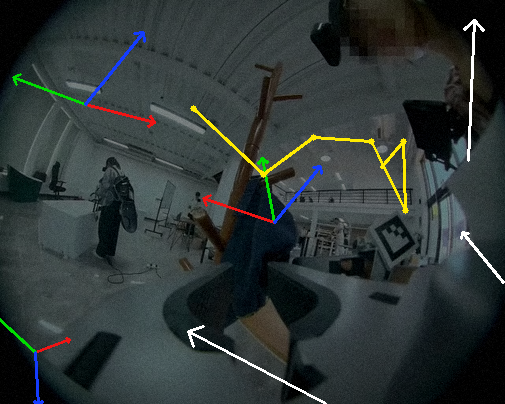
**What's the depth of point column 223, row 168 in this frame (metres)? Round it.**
4.1

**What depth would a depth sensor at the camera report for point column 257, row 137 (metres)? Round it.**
0.2

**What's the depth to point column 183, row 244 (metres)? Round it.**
3.3

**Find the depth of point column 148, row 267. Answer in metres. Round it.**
1.4

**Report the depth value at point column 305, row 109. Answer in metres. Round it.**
1.5

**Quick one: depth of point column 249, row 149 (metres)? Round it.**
0.2

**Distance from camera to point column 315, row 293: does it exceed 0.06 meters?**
yes

